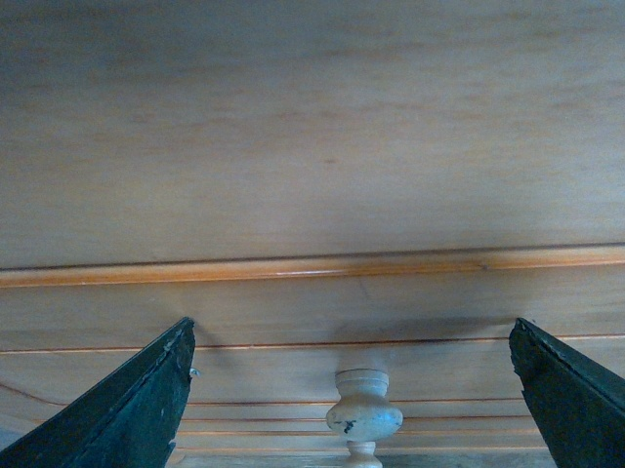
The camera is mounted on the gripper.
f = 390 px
How much distance separates the camera from the point at <316, 281>? Round it. Tell me briefly. Answer: Somewhere near 3 inches.
What's the camera's distance to the point at <250, 16>? Round it. Answer in a sentence. Answer: It's about 2 inches away.
How far off is the point at <483, 353> from whoever took this picture? Round it. Answer in a sentence. Answer: That's 4 inches.
Could you estimate how far the point at <454, 22> is from the camera? Round it. Tell me briefly. Answer: 2 inches.
please estimate depth for the point at <21, 213>
Round it. Answer in a sentence. Answer: The depth is 3 inches.
Does the point at <403, 199> fall at a range of less than 4 inches from the camera? Answer: Yes.
How far from the point at <250, 16> is the point at <454, 22>? Round it. Tell me briefly. Answer: ~1 inch
Are the camera and the point at <356, 258> less than 5 inches apart? Answer: Yes.
